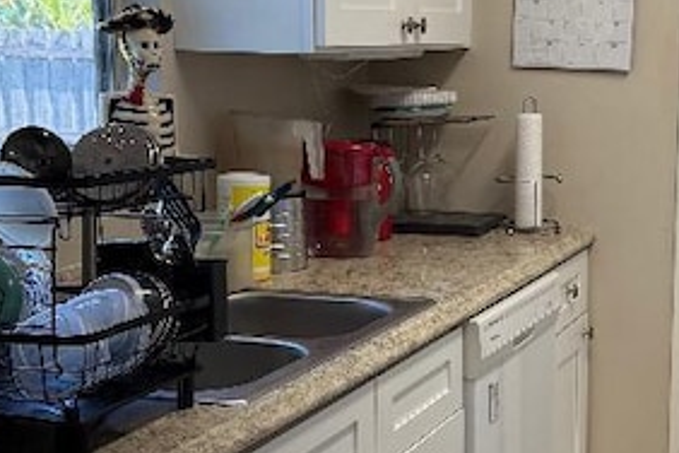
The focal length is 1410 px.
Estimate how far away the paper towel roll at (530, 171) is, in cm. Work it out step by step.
Endpoints: (529, 109), (528, 232)
Actual size ≈ 31.3 cm
Size in pixels = sqrt((529 - 528)^2 + (232 - 109)^2) = 123 px
Distance = focal length * actual size / size in pixels = 1410 * 31.3 / 123 = 358.8 cm
